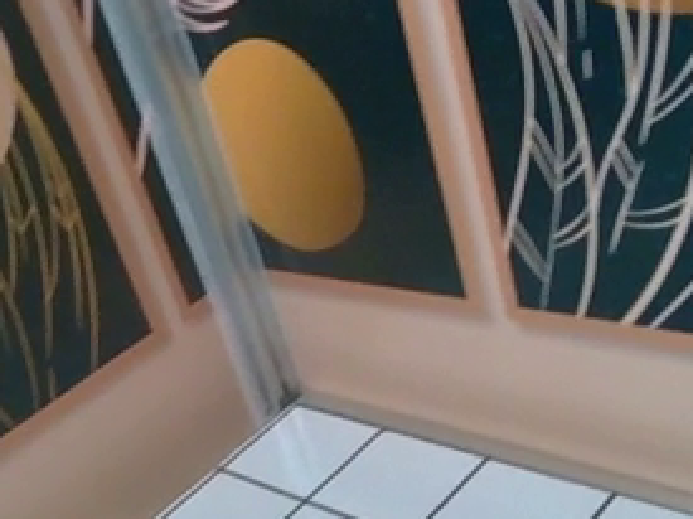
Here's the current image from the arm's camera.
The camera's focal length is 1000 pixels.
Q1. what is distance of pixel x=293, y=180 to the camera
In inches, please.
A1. About 31.9 inches.

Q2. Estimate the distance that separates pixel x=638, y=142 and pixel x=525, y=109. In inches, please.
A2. About 2.8 inches.

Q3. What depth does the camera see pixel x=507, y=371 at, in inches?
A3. About 29.8 inches.

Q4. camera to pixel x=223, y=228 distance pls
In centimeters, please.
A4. About 87.1 centimeters.

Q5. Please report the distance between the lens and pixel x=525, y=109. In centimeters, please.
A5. About 64.0 centimeters.

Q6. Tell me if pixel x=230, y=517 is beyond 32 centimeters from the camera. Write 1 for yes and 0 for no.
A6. 1

